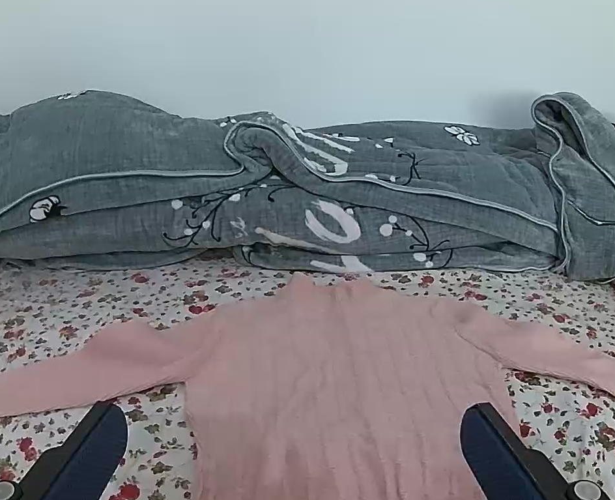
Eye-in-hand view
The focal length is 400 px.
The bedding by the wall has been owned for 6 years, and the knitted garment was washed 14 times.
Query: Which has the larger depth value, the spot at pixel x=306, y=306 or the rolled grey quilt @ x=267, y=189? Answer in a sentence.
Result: Between the spot at pixel x=306, y=306 and the rolled grey quilt @ x=267, y=189, the object deeper in the scene is the rolled grey quilt @ x=267, y=189.
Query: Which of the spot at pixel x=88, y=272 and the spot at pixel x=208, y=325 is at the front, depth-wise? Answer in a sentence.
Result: Between the spot at pixel x=88, y=272 and the spot at pixel x=208, y=325, the one that comes first in depth is the spot at pixel x=208, y=325.
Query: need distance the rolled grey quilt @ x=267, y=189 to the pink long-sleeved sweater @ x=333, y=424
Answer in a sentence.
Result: The 3D distance between the rolled grey quilt @ x=267, y=189 and the pink long-sleeved sweater @ x=333, y=424 comes to 42.5 centimetres.
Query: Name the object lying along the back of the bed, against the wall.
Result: It is a folded quilt with a plant pattern.
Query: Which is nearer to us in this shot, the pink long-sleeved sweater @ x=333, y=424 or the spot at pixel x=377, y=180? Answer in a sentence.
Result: The pink long-sleeved sweater @ x=333, y=424 and the spot at pixel x=377, y=180 differ in depth, and the closer of them is the pink long-sleeved sweater @ x=333, y=424.
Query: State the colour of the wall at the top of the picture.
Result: Pale bluish white
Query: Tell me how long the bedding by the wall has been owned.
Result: The bedding by the wall has been owned for 6 years.
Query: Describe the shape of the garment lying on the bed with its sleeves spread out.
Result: T-shaped
